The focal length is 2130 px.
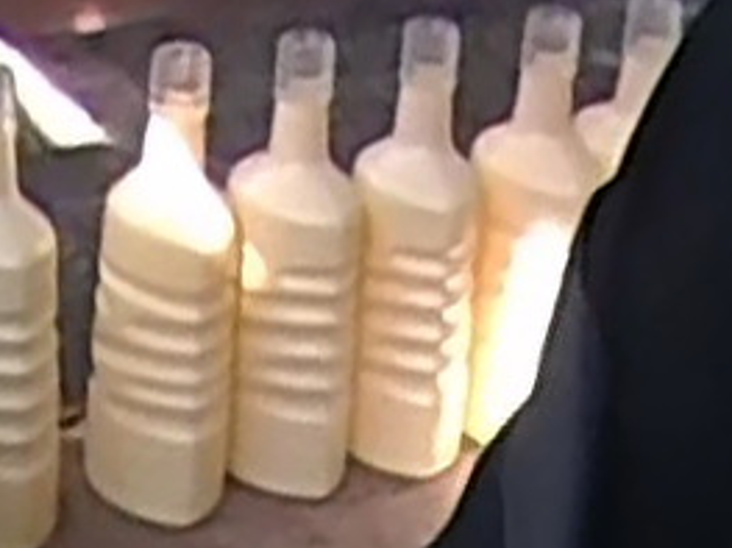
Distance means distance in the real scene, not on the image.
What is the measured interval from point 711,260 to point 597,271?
2.6 cm

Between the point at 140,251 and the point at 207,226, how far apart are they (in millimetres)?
49

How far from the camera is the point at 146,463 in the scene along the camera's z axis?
116.0 centimetres

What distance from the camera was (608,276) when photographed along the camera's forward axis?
29.5 centimetres

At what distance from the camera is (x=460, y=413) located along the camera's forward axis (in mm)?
1249

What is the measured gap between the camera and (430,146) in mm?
1219

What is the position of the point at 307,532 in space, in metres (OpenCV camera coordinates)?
(-0.032, 0.142, 1.164)

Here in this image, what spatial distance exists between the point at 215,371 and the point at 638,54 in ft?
1.07

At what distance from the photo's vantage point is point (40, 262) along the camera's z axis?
1.08 metres

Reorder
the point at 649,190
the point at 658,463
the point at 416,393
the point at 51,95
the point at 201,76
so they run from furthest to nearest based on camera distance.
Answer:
1. the point at 51,95
2. the point at 416,393
3. the point at 201,76
4. the point at 649,190
5. the point at 658,463

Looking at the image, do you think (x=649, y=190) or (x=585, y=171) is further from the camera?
(x=585, y=171)

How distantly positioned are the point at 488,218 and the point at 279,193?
0.457 feet

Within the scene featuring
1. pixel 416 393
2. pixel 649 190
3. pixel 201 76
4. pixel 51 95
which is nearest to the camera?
pixel 649 190

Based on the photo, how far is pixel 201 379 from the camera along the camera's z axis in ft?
3.77

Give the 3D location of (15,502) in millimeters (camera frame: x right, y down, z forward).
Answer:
(-185, 121, 1110)

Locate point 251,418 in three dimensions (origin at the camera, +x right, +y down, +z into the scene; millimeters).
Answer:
(-63, 80, 1178)

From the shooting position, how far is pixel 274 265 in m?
1.15

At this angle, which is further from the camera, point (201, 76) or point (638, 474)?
point (201, 76)

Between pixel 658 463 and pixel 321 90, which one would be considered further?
pixel 321 90

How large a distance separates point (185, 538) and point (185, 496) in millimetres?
24

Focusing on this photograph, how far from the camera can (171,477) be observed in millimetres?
1163

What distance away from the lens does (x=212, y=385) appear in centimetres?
115.2

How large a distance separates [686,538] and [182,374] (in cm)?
90.0
